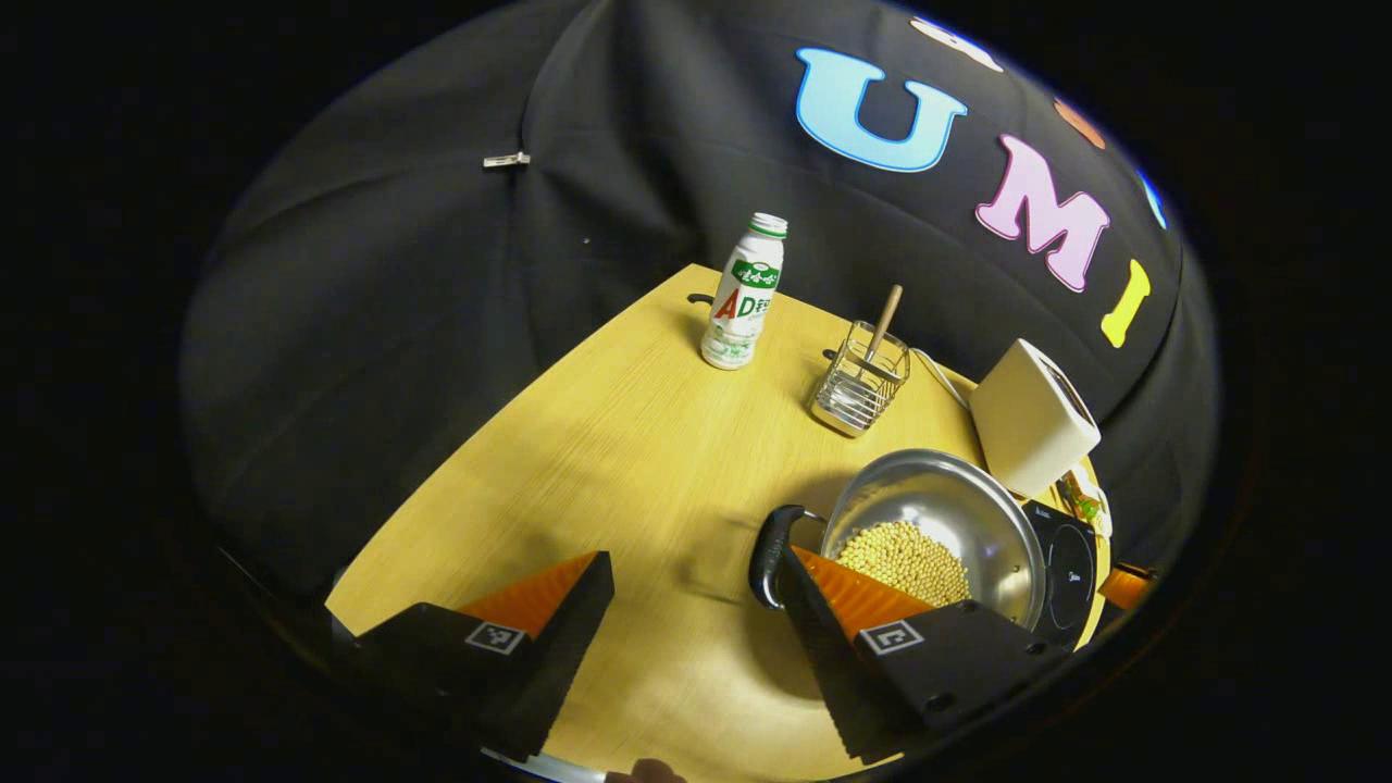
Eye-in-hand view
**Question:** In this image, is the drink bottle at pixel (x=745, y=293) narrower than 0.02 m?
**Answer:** no

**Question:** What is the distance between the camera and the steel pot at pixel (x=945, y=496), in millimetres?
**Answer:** 281 mm

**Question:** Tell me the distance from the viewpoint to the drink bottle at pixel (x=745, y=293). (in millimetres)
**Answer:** 328 mm

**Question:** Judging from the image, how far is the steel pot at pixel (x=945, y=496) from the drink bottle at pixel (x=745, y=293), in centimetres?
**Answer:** 31.0 cm

